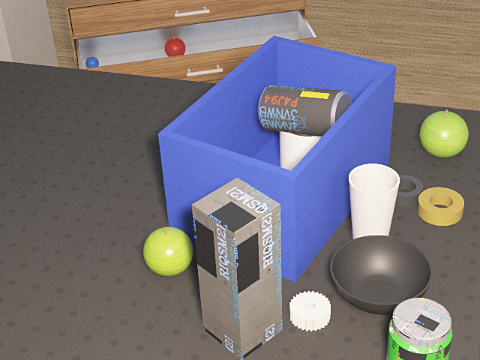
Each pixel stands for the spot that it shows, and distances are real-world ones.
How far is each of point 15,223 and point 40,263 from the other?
101 millimetres

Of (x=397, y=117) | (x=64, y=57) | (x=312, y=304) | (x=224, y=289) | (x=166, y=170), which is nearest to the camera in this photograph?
(x=224, y=289)

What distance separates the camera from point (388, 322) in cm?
106.9

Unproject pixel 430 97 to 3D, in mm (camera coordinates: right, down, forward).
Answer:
(703, -304, 3207)

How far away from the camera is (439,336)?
915mm

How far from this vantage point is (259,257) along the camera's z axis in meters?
0.961

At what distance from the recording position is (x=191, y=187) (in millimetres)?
1139

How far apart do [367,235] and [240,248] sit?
0.258 meters

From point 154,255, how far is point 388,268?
0.997ft

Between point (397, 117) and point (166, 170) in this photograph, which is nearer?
point (166, 170)

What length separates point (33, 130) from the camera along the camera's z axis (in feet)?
4.730

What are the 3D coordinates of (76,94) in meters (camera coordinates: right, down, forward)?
(-0.289, -0.151, 1.530)

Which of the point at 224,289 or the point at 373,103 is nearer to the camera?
the point at 224,289

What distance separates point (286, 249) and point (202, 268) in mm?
148

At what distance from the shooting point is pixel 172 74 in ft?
8.823

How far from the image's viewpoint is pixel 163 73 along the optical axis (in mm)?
2681

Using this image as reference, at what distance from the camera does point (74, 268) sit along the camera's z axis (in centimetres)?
117.0

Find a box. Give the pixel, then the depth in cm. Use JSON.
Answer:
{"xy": [239, 266], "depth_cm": 94.1}
